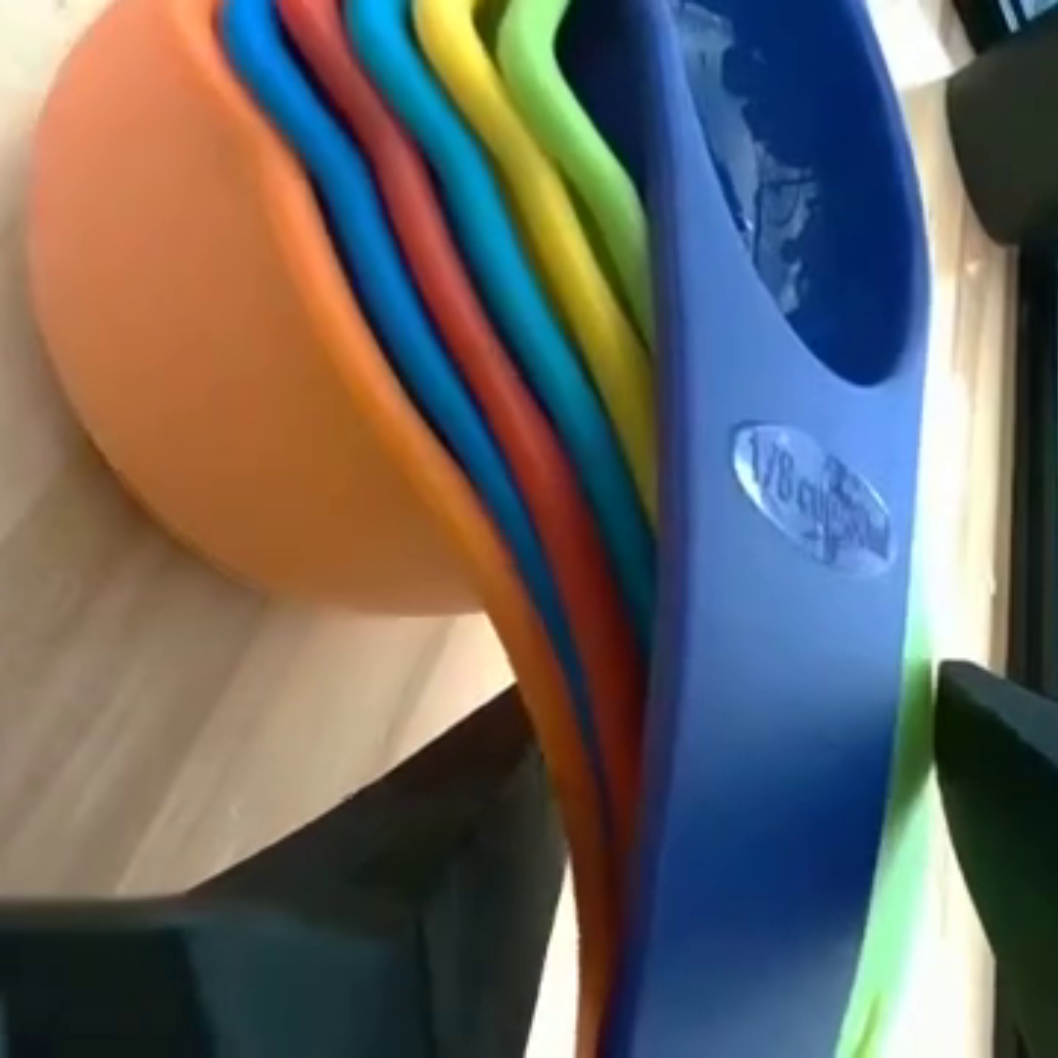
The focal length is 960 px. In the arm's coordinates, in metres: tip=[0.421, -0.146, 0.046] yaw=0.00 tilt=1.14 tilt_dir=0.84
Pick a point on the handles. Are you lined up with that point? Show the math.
Handles: at (768, 559)
Spot straight below the gripper: (464, 739)
Gap right in the picture ≈ -0.038 m, after correcting for the viewing angle (in raw pixels, the point is right of the landing spot)
Gap up in the picture ≈ 0.001 m
Picture right, in the arm's axes = (cos(yaw), sin(yaw)) = (cos(0.00), sin(0.00)) = (1.000, 0.000)
Picture up, in the arm's axes = (-sin(yaw), cos(yaw)) = (0.000, 1.000)
Move = gap right × picture right + gap up × picture up = -0.038 × (1.000, 0.000) + 0.001 × (0.000, 1.000) = (-0.038, 0.001) m
Target = tip + move = (0.421, -0.146) + (-0.038, 0.001) = (0.383, -0.145) m
Length of the move = √((-0.038)² + 0.001²) = 0.038 m
Lined up (within 0.02 m)? 0.038 ≥ 0.02, so no
